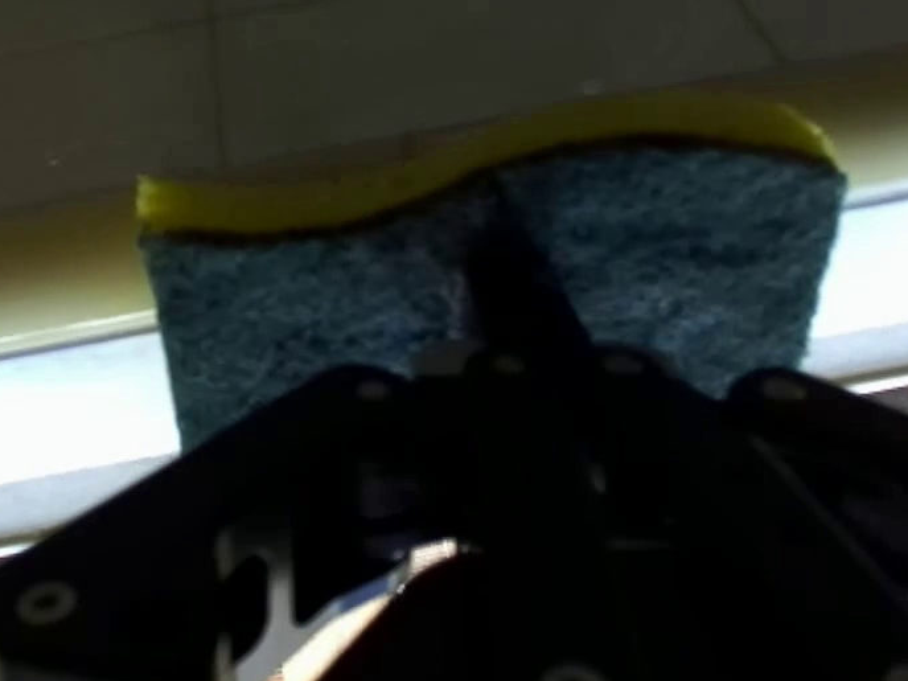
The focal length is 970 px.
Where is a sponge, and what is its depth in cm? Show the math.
Pixel: (292, 312)
Endpoints: (154, 300), (839, 225)
Size in pixels = √((839 − 154)² + (300 − 225)²) = 689 px
True size ≈ 11.3 cm
Depth = focal length × true size ÷ size in pixels = 970 × 11.3 ÷ 689 = 15.9 cm
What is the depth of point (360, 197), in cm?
15.8
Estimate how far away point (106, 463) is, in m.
0.213
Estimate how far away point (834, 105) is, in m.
0.178
